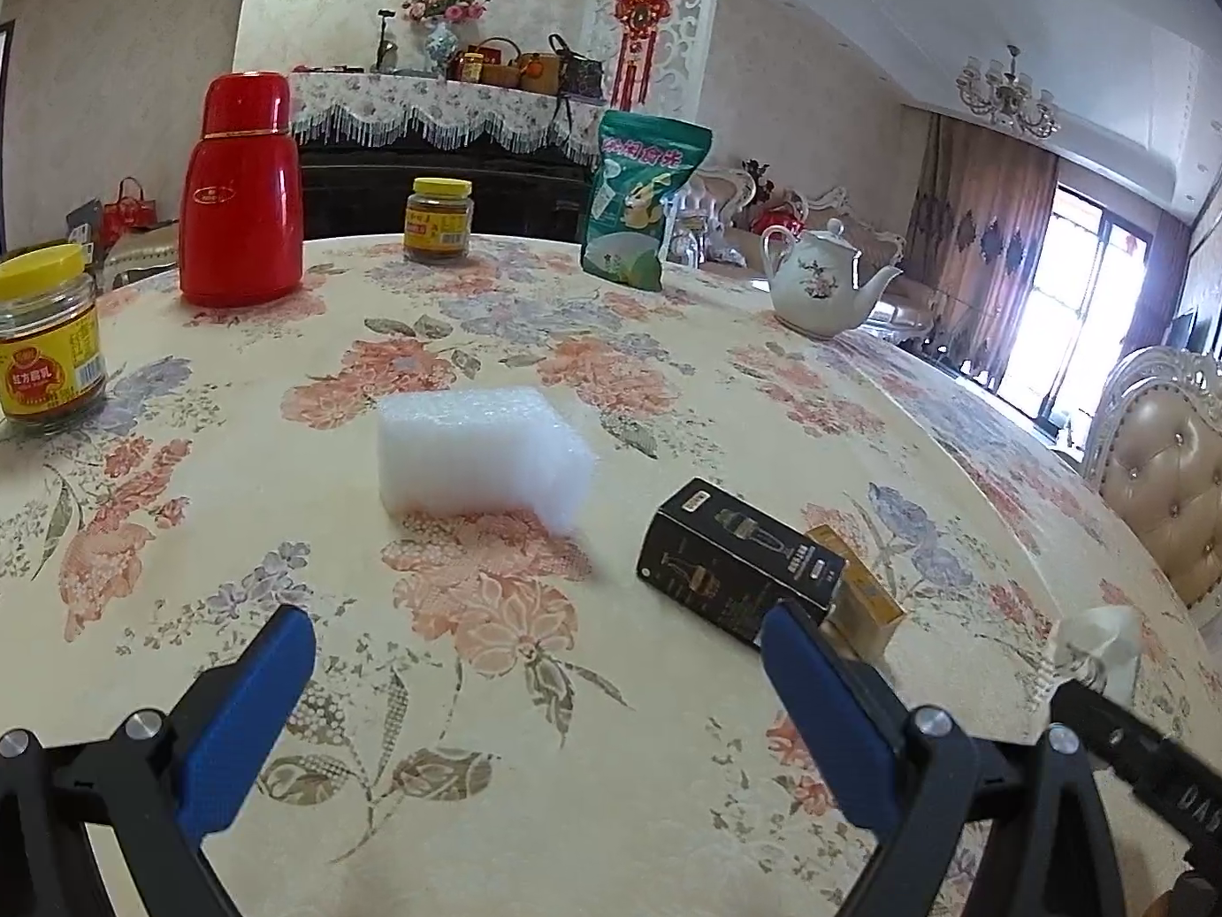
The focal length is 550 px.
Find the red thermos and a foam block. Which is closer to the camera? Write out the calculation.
Red thermos: at (240, 194), depth ≈ 41.1 cm
Foam block: at (482, 455), depth ≈ 24.4 cm
Compare the depths: 24.4 < 41.1
Closer to the camera: foam block
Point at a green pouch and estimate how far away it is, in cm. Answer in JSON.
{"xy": [646, 202], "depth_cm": 65.1}
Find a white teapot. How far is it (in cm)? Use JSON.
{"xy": [820, 282], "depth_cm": 63.5}
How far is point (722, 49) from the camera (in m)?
2.763
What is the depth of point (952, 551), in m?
0.293
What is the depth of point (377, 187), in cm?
203.4
